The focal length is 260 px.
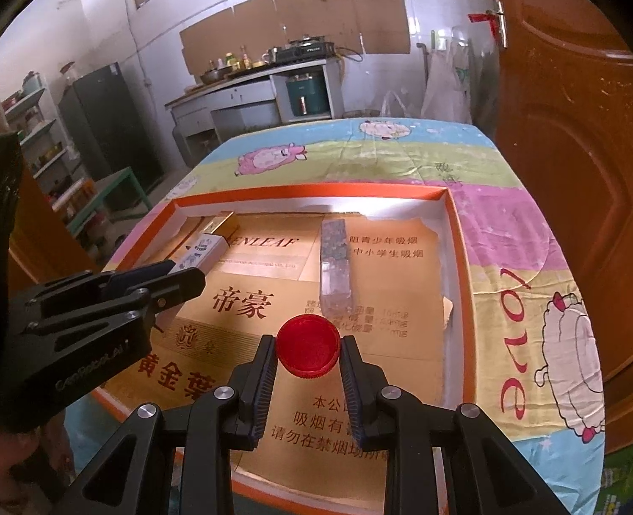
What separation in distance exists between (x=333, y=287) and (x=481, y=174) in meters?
0.258

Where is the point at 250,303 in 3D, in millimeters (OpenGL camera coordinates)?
(-47, -33, -180)

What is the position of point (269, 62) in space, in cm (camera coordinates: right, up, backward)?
(-33.6, 146.9, -153.3)

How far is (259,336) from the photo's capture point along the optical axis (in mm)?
162

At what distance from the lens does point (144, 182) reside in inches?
85.40

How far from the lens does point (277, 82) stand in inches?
51.88

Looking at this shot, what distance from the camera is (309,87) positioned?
138.0cm

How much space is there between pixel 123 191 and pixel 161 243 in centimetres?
244.5

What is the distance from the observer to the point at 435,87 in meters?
1.014

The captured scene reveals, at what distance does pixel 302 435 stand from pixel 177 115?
2.106 m

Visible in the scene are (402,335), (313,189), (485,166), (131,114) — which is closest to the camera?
(402,335)

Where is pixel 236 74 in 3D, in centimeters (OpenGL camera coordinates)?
(-48.5, 114.7, -127.8)

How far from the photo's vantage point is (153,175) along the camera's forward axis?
2.284 m

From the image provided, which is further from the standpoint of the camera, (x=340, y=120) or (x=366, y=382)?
(x=340, y=120)

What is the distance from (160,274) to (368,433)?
0.161 m

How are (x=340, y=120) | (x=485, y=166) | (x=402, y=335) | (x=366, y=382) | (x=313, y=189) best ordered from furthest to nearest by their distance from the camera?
(x=340, y=120)
(x=485, y=166)
(x=313, y=189)
(x=402, y=335)
(x=366, y=382)

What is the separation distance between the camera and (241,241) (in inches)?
9.46

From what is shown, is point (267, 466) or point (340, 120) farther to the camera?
point (340, 120)

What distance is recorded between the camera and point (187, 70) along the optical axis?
1.682 metres

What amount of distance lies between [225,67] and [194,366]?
6.202 ft

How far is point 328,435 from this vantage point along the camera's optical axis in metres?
0.115

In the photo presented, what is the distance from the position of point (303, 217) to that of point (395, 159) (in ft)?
0.524

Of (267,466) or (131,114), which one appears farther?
(131,114)
